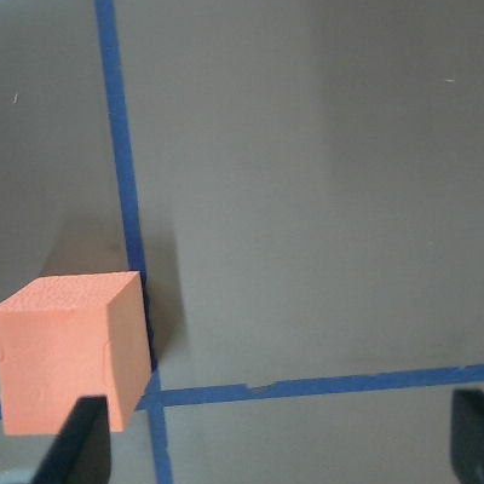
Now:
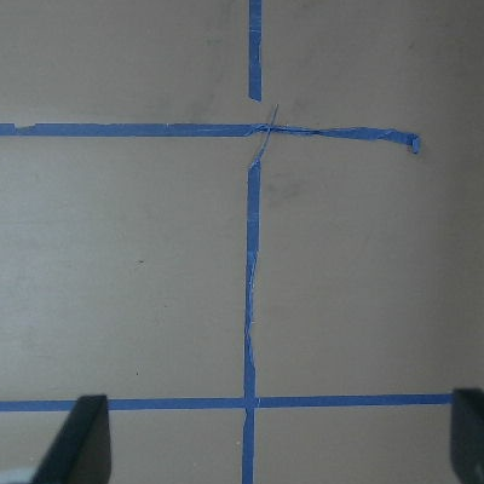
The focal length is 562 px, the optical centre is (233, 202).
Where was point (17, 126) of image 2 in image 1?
[250, 386]
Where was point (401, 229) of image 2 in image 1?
out of view
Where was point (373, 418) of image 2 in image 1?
out of view
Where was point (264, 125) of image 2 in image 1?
out of view
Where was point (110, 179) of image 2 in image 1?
[383, 447]
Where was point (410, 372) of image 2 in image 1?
out of view
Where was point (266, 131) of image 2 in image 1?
out of view
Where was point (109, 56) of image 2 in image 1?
[374, 282]
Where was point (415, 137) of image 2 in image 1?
out of view
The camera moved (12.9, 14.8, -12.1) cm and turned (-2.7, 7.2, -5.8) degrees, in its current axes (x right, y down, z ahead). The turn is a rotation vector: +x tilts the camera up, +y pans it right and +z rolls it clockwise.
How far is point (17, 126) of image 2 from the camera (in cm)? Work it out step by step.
In image 1: (250, 386)
Lens distortion: small
Corrected for the turn = (250, 386) rotated by (2.7, -7.2, 5.8) degrees = (162, 355)
Shift in y = 355 - 126 = 229 px
Pixels from centre = 355 - 202 = 153 px
Depth = (focal length * move down - pixels from centre * move ahead) / shift = (562 * 14.8 - 153 * (-12.1)) / 229 = (8317.6 - (-1851.3)) / 229 = 10168.9 / 229 = 44.4 cm
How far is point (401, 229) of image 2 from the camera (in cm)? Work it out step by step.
In image 1: out of view, so can't triangulate
Estimated depth: about 47.1 cm
